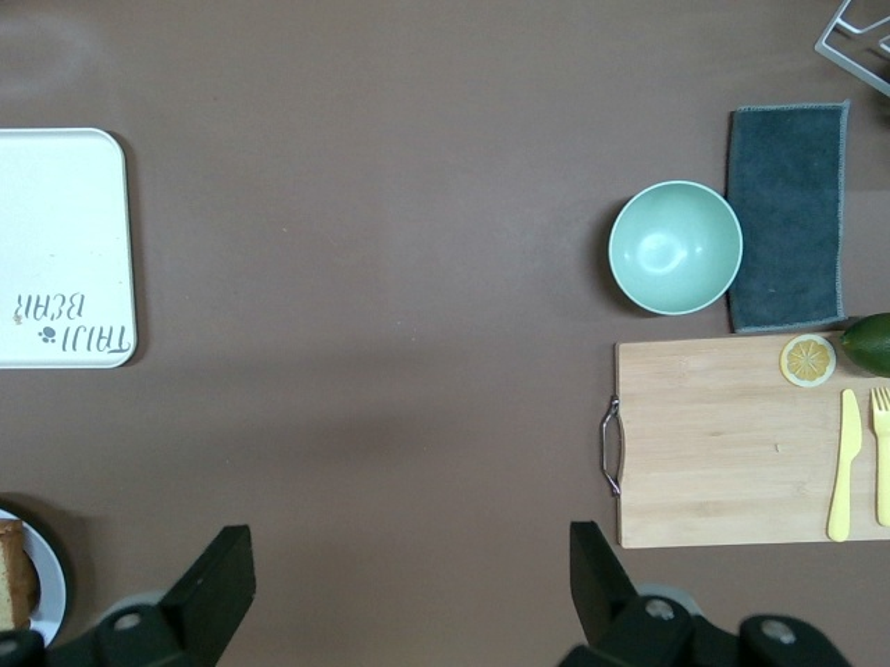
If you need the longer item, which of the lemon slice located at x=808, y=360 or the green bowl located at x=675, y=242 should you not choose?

the lemon slice

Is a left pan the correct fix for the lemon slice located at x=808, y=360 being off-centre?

no

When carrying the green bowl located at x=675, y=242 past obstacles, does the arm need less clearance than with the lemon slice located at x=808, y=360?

no

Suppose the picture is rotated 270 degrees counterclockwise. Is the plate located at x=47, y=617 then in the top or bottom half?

top

